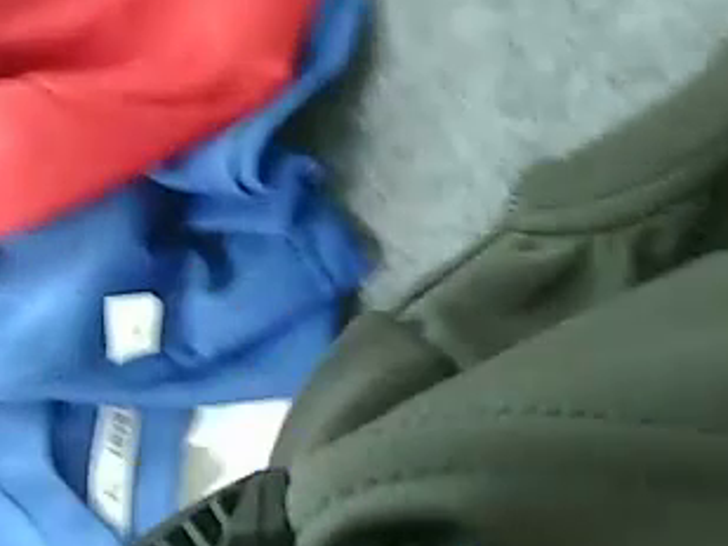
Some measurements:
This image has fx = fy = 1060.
Prompt: Estimate the camera's range to the point at (623, 182).
Response: The image puts the point at (623, 182) at a depth of 0.253 metres.

Prompt: The point at (97, 137) vs the point at (201, 535): is the first one nearer the camera?
Response: no

Prompt: Give me the range from the camera to the point at (57, 102).
Response: Looking through the camera, the point at (57, 102) is about 0.279 metres away.

Prompt: What's the distance from my viewpoint to the point at (594, 22)?
Response: The point at (594, 22) has a depth from the camera of 0.317 metres.

Prompt: I want to know how far the point at (623, 182) is from the point at (201, 535).
Response: Straight-line distance, the point at (623, 182) to the point at (201, 535): 0.165 metres.

Prompt: From where this photo was taken, how far away is the point at (140, 347)?
Response: The point at (140, 347) appears at a camera distance of 0.298 metres.

